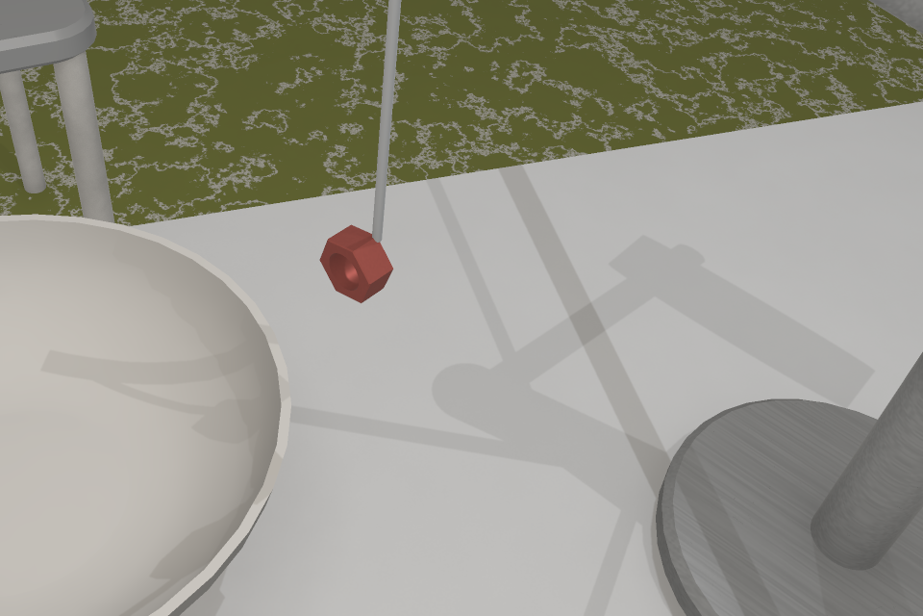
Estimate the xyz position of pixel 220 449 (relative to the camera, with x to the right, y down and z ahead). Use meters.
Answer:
(-0.078, 0.046, 0.322)

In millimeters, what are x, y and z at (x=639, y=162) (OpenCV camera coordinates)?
(87, -71, 487)

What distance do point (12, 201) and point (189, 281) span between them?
1132 millimetres

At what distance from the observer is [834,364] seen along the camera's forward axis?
0.41 meters

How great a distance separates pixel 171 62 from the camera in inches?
63.68

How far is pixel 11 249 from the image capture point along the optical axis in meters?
0.34

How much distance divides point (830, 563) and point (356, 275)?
183 mm

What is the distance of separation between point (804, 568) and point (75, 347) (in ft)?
0.84

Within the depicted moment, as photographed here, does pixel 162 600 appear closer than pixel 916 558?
Yes

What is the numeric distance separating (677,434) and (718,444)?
2.2cm

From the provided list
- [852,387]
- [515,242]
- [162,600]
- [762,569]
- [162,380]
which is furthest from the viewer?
[515,242]

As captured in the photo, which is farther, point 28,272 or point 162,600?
point 28,272

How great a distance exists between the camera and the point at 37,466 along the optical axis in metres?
0.32

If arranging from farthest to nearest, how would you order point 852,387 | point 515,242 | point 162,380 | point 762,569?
point 515,242 > point 852,387 > point 162,380 > point 762,569

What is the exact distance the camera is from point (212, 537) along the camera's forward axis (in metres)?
0.29

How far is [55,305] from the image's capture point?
351mm

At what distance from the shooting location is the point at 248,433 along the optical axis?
1.039 feet

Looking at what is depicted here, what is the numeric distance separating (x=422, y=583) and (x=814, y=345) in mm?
199

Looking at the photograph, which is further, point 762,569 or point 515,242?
point 515,242

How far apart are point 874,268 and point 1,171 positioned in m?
1.26

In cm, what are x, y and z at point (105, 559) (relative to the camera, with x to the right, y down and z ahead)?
(-10.8, 7.6, 30.3)

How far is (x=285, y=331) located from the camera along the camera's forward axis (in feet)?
1.25

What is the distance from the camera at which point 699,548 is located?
0.32 meters
